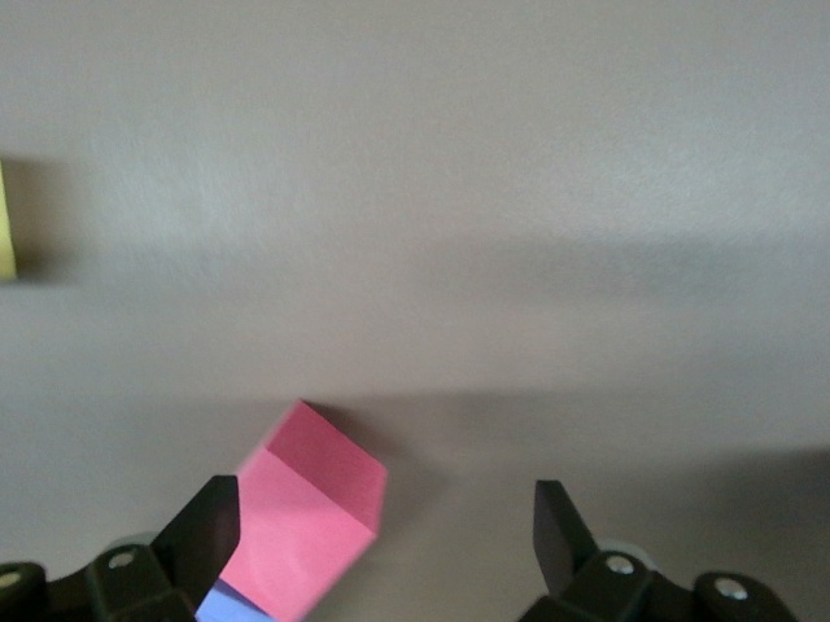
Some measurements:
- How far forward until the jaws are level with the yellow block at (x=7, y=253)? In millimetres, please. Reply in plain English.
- About 88 millimeters.
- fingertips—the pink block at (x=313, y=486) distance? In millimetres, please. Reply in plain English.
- Estimated at 53 millimeters.
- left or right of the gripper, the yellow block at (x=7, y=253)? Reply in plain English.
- The answer is left.
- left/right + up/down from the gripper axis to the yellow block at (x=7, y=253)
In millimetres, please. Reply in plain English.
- You'd move 192 millimeters left and 86 millimeters up.
